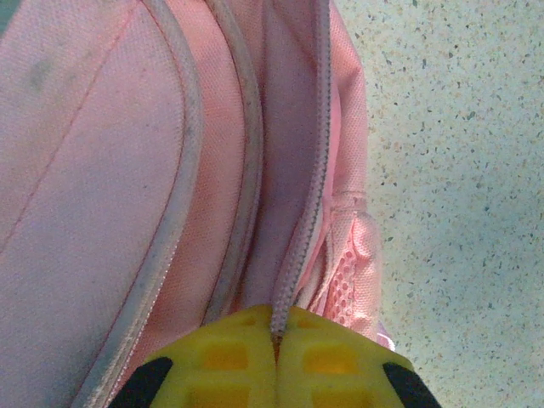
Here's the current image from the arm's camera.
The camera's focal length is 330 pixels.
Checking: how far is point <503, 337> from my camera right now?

23.2 centimetres or so.

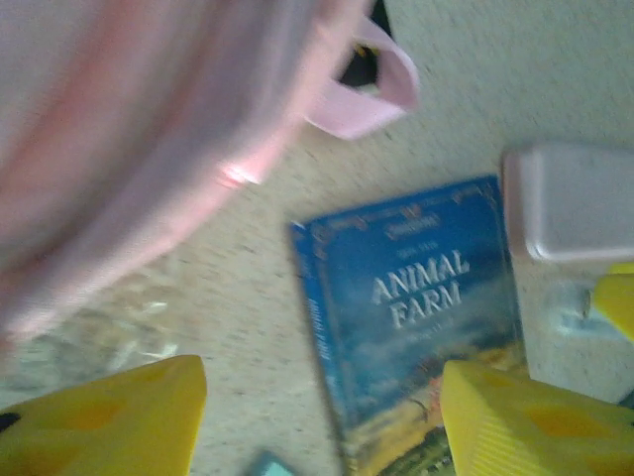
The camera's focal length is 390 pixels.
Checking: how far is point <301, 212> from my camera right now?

21.6 centimetres or so.

